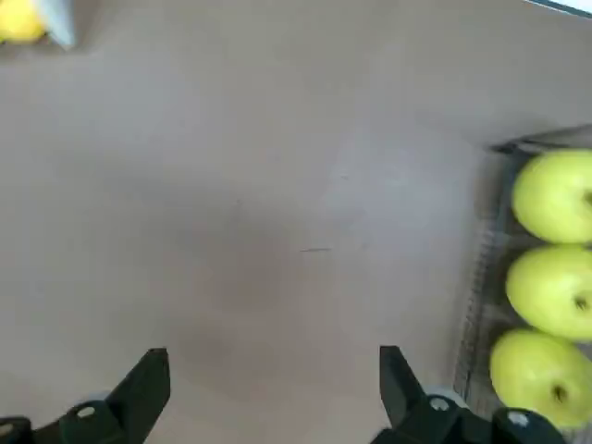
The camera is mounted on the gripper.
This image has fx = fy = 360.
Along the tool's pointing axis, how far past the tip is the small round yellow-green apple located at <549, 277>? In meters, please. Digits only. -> 0.238
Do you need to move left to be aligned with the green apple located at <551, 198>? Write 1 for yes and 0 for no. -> 0
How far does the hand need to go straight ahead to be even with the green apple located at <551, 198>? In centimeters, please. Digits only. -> 24.1
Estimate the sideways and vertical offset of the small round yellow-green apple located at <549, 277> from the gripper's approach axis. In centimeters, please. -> right by 28.8, down by 3.3
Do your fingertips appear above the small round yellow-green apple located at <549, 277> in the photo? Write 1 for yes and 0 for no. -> 0
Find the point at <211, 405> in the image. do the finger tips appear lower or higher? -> higher
